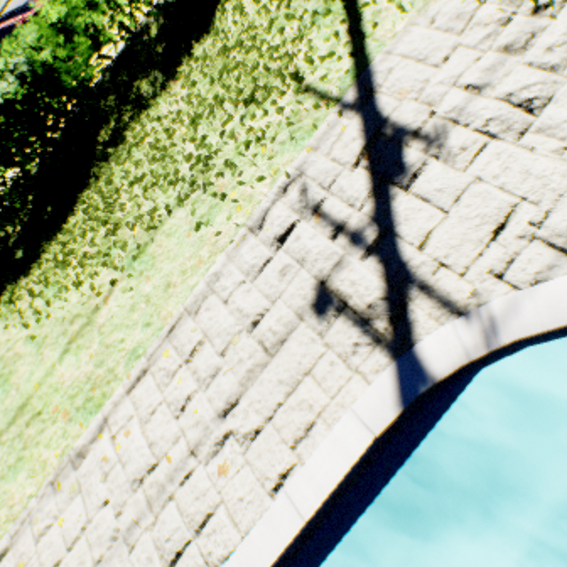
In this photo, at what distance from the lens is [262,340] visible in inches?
208

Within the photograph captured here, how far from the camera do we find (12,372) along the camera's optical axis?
306 inches

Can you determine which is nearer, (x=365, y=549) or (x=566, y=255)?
(x=566, y=255)

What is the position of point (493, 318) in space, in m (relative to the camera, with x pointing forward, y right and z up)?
(4.09, 1.47, -0.21)

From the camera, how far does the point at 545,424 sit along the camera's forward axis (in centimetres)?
598

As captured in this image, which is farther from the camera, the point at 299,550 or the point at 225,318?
the point at 225,318

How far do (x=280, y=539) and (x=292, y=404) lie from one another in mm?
994

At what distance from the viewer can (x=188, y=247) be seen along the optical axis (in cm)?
645

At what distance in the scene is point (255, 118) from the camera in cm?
659

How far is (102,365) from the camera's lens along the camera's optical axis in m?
6.60

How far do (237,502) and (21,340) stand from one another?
4.84m

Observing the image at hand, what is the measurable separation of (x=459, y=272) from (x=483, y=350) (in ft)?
2.10

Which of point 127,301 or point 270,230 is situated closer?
point 270,230

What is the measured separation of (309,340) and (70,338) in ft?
12.6

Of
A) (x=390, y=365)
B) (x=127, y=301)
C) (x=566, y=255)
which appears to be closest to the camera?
(x=566, y=255)

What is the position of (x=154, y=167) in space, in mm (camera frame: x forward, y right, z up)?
(7464, -1870, 1675)

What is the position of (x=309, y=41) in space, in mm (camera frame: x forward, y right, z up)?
(6475, 322, 3048)

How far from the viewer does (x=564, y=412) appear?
19.1 feet

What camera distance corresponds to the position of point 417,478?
5.26m

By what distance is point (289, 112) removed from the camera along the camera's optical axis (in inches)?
246

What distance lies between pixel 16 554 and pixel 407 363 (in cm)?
500

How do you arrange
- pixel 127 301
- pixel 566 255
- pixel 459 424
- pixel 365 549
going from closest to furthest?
pixel 566 255, pixel 459 424, pixel 365 549, pixel 127 301

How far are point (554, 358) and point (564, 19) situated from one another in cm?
282
